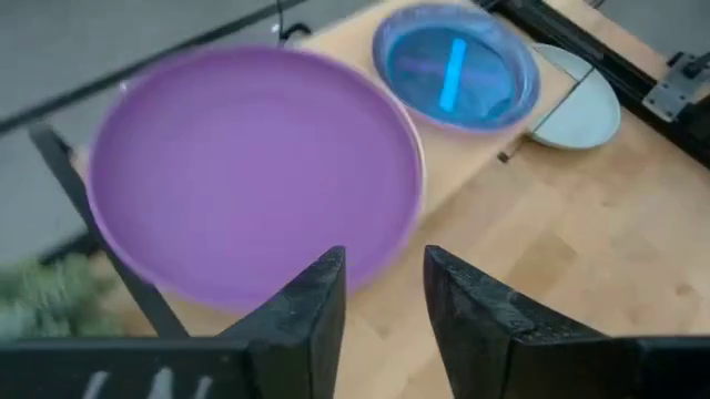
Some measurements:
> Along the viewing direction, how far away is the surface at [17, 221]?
1157 mm
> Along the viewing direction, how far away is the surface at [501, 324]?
63 mm
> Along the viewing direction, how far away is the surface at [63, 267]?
267 mm
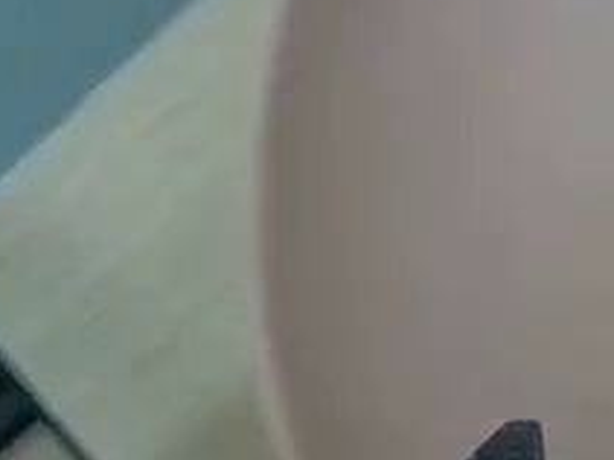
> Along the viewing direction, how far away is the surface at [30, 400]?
148 mm
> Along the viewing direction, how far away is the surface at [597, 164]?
135 mm
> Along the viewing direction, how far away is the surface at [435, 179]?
138 mm
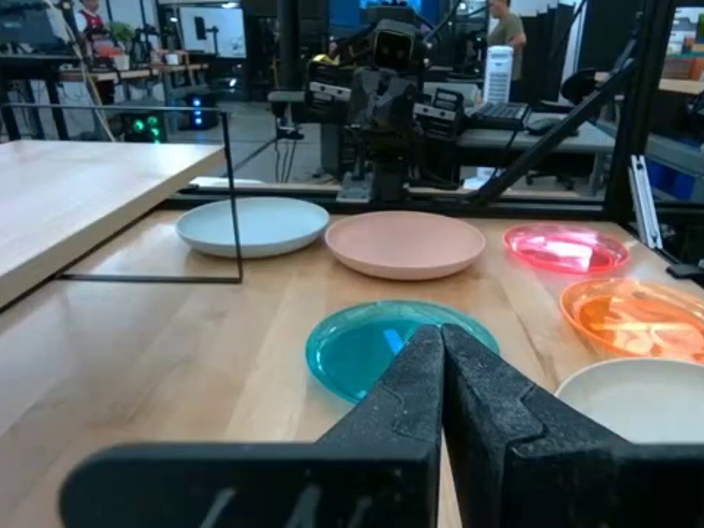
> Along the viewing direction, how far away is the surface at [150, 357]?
401 mm
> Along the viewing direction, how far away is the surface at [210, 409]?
340 mm
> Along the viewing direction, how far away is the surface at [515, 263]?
570 mm
